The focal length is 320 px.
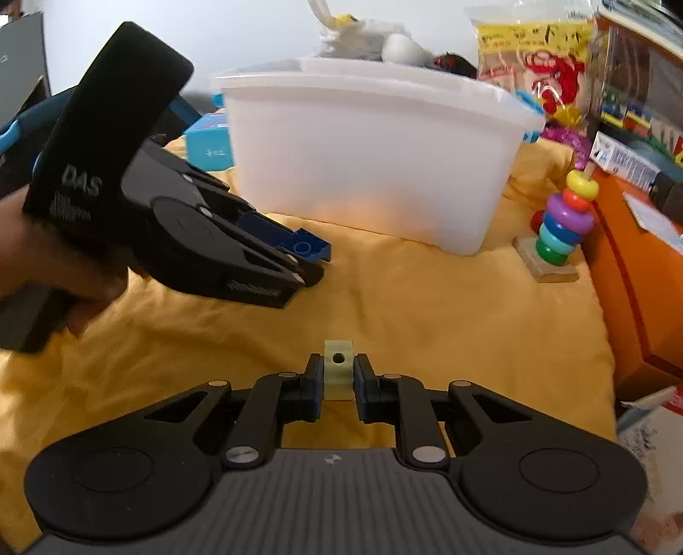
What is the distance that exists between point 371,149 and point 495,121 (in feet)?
0.316

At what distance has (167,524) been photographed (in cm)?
3.4

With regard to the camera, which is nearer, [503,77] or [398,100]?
[398,100]

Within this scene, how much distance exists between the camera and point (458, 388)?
8.6 centimetres

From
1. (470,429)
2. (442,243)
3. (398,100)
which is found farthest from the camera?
(442,243)

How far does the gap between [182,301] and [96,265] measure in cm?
11.4

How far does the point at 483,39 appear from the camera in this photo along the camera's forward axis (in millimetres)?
449

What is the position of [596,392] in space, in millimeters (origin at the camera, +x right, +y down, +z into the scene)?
(177, 72, 156)

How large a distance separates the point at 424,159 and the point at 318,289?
0.414 ft

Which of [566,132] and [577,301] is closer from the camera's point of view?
[577,301]

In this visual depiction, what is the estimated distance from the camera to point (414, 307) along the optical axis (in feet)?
0.736

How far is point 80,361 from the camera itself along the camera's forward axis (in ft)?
0.543

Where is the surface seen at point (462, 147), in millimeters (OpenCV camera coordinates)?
(89, -100, 202)

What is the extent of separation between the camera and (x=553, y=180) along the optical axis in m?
0.296

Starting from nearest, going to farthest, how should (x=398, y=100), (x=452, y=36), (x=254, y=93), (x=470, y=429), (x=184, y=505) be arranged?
1. (x=184, y=505)
2. (x=470, y=429)
3. (x=398, y=100)
4. (x=254, y=93)
5. (x=452, y=36)

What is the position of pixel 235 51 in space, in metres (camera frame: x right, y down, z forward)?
(-0.305, -0.702, 0.721)

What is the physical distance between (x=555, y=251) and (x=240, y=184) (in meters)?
0.309

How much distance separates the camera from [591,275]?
264 mm

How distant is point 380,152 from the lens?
22.5cm

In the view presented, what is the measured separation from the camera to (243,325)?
20.5cm

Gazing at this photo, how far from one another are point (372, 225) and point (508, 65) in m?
0.437

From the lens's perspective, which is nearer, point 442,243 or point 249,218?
point 249,218

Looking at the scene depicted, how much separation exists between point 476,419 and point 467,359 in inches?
5.26
